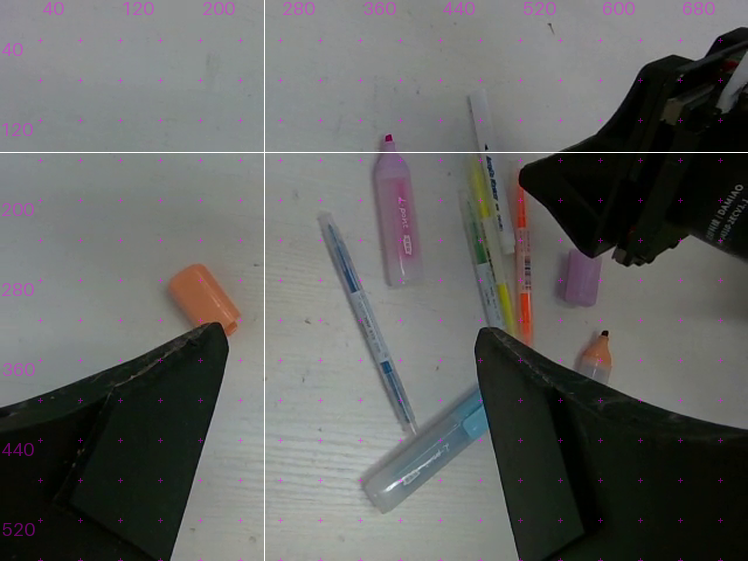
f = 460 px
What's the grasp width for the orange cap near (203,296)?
Measured across, the orange cap near (203,296) comes to 2.6 cm.
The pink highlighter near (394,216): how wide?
To fit around the pink highlighter near (394,216), the fingers should spread 2.6 cm.
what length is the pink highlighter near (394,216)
The estimate for the length of the pink highlighter near (394,216) is 10.2 cm.
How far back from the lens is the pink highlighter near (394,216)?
Measured from the camera, the pink highlighter near (394,216) is 30.0 cm away.
